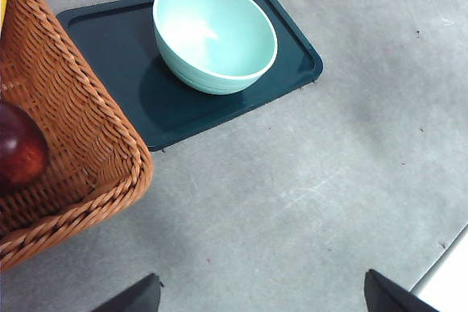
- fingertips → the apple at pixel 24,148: 20 centimeters
